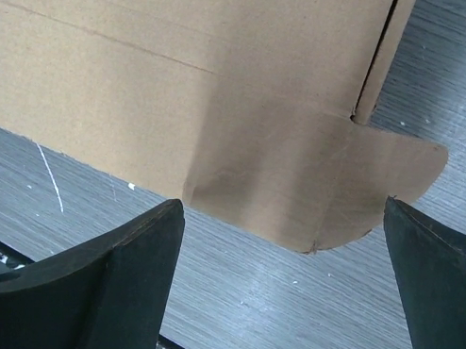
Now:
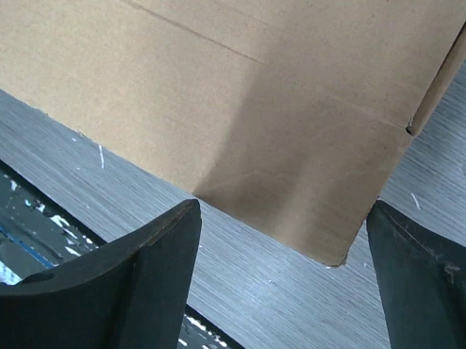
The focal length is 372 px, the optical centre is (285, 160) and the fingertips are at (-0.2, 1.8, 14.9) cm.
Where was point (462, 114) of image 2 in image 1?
[395, 121]
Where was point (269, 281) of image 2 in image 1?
[241, 303]
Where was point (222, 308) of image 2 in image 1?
[198, 336]
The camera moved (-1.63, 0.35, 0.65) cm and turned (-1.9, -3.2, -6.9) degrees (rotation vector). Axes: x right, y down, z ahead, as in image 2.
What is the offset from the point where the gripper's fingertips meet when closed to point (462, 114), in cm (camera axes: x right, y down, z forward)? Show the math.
Match in image 1: (395, 121)
Lens distortion: small
Without the rotation = (395, 121) rotated by (1.9, 3.2, 6.9) degrees = (423, 123)
Disparity in x = 423 - 462 = -39 px
Pixels from centre = 423 - 285 = 138 px
Depth = (focal length * move right - pixels from centre * move ahead) / disparity = (372 * (-1.63) - 138 * 0.65) / (-39) = (-606.36 - 89.7) / (-39) = -696.06 / (-39) = 17.8 cm
Right of the camera = (x - centre x) * depth / focal length = (462 - 285) * 17.8 / 372 = 8.5 cm
Down from the camera = (y - centre y) * depth / focal length = (114 - 160) * 17.8 / 372 = -2.2 cm
From the fingertips = (right, down, depth) - fingertips = (8.5, -2.2, 17.8) - (-0.2, 1.8, 14.9) = (8.7, -4.0, 2.9) cm
If I closed now, would that point be between the fingertips? no
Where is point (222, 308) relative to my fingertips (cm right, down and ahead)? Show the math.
Match in image 1: (198, 336)
Lens distortion: small
Without the rotation = (198, 336) rotated by (1.9, 3.2, 6.9) degrees = (202, 309)
Disparity in x = 202 - 222 = -20 px
Pixels from centre = 202 - 285 = -83 px
Depth = (focal length * move right - pixels from centre * move ahead) / disparity = (372 * (-1.63) - (-83) * 0.65) / (-20) = (-606.36 - (-53.95)) / (-20) = -552.41 / (-20) = 27.6 cm
Right of the camera = (x - centre x) * depth / focal length = (222 - 285) * 27.6 / 372 = -4.7 cm
Down from the camera = (y - centre y) * depth / focal length = (308 - 160) * 27.6 / 372 = 11.0 cm
From the fingertips = (right, down, depth) - fingertips = (-4.7, 11.0, 27.6) - (-0.2, 1.8, 14.9) = (-4.5, 9.2, 12.7) cm
If I closed now, would that point be between the fingertips? no
